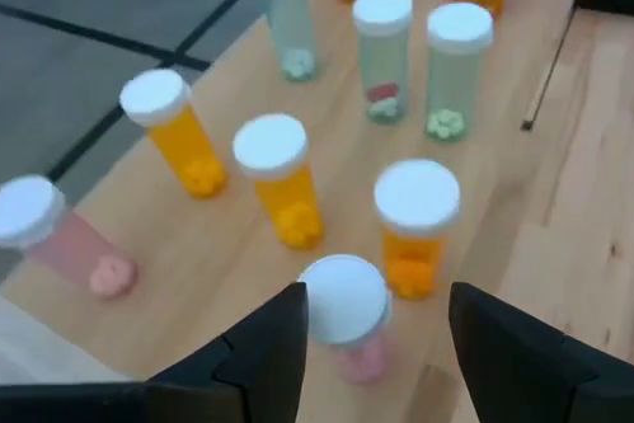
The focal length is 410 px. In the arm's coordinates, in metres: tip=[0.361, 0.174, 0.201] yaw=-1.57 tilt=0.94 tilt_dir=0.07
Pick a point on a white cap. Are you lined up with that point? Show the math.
White cap: at (22, 210)
Spot straight below the gripper: (379, 305)
Error right in the picture ≈ -0.123 m
Error up in the picture ≈ 0.039 m
Picture right, in the arm's axes = (cos(yaw), sin(yaw)) = (cos(-1.57), sin(-1.57)) = (0.001, -1.000)
Picture up, in the arm's axes = (-sin(yaw), cos(yaw)) = (1.000, 0.001)
Move = error right * picture right + error up * picture up = -0.123 * (0.001, -1.000) + 0.039 * (1.000, 0.001) = (0.039, 0.123) m
New position = tip + move = (0.361, 0.174) + (0.039, 0.123) = (0.400, 0.297) m
Distance to move = sqrt(0.039^2 + 0.123^2) = 0.129 m
Lined up (within 0.02 m)? 0.129 >= 0.02, so no
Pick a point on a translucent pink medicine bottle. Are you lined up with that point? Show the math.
Translucent pink medicine bottle: at (350, 295)
Spot straight below the gripper: (379, 305)
Error right in the picture ≈ -0.008 m
Error up in the picture ≈ 0.003 m
Picture right, in the arm's axes = (cos(yaw), sin(yaw)) = (cos(-1.57), sin(-1.57)) = (0.001, -1.000)
Picture up, in the arm's axes = (-sin(yaw), cos(yaw)) = (1.000, 0.001)
Move = error right * picture right + error up * picture up = -0.008 * (0.001, -1.000) + 0.003 * (1.000, 0.001) = (0.003, 0.008) m
New position = tip + move = (0.361, 0.174) + (0.003, 0.008) = (0.364, 0.182) m
Distance to move = sqrt(0.003^2 + 0.008^2) = 0.009 m
Lined up (within 0.02 m)? 0.009 < 0.02, so yes
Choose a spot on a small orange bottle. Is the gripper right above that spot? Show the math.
Small orange bottle: at (154, 98)
Spot straight below the gripper: (379, 305)
Error right in the picture ≈ -0.086 m
Error up in the picture ≈ 0.090 m
Picture right, in the arm's axes = (cos(yaw), sin(yaw)) = (cos(-1.57), sin(-1.57)) = (0.001, -1.000)
Picture up, in the arm's axes = (-sin(yaw), cos(yaw)) = (1.000, 0.001)
Move = error right * picture right + error up * picture up = -0.086 * (0.001, -1.000) + 0.090 * (1.000, 0.001) = (0.090, 0.086) m
New position = tip + move = (0.361, 0.174) + (0.090, 0.086) = (0.451, 0.260) m
Distance to move = sqrt(0.090^2 + 0.086^2) = 0.124 m
Lined up (within 0.02 m)? 0.124 >= 0.02, so no
